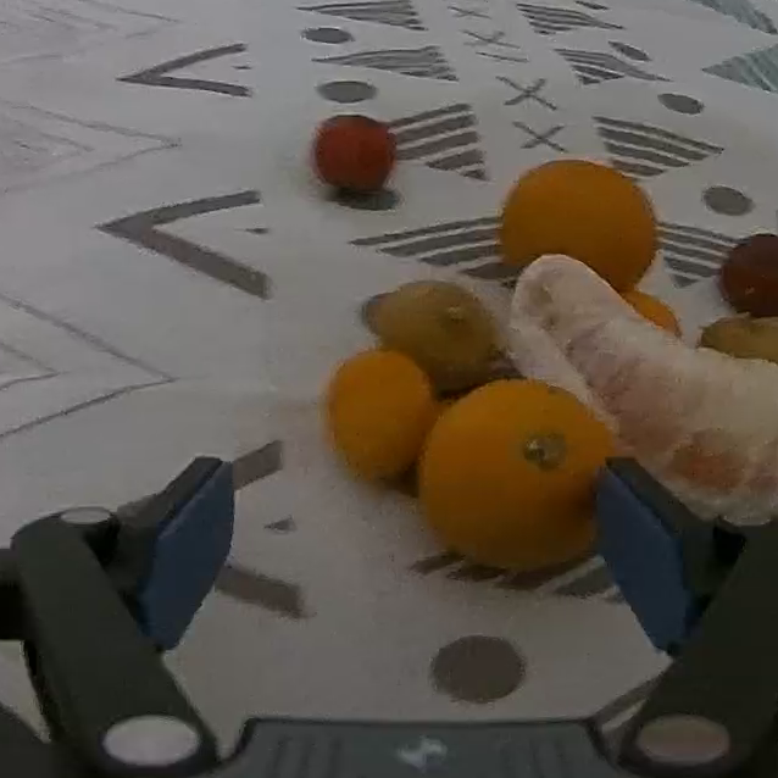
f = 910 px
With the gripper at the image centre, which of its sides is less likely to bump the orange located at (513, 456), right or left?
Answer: left
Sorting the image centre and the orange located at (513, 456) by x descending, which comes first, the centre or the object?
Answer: the object
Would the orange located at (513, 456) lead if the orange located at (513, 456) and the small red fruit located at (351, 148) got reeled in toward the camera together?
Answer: yes
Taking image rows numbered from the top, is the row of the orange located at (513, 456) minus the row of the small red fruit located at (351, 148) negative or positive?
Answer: positive
